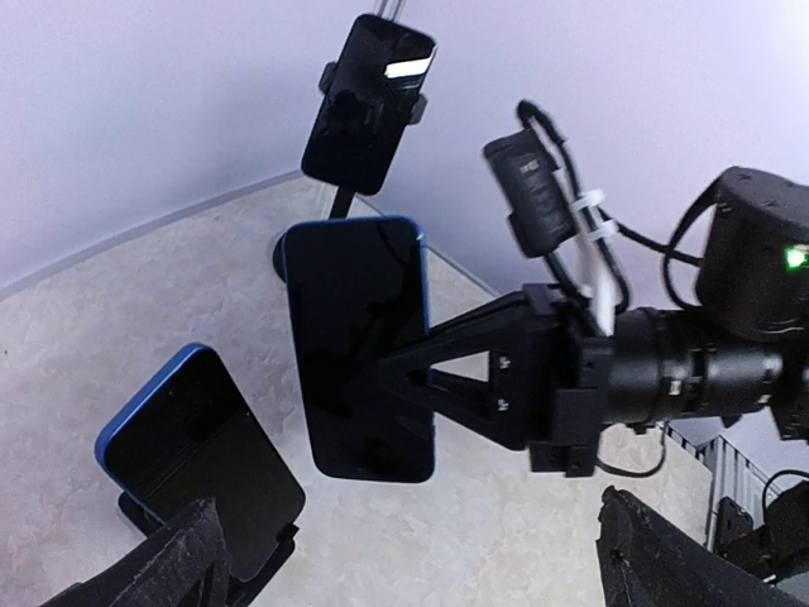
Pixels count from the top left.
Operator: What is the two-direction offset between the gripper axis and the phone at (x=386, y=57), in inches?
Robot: You'd move 0.6 inches left and 4.8 inches up.
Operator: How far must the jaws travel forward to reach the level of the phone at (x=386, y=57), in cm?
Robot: Close to 30.6 centimeters.
